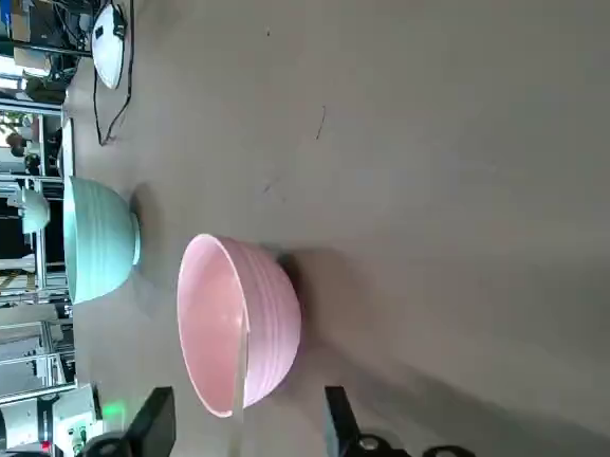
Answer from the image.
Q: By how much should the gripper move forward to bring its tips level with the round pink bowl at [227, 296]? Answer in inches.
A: approximately 6.5 in
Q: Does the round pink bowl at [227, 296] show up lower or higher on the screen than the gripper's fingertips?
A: higher
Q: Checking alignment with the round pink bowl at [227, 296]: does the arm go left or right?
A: left
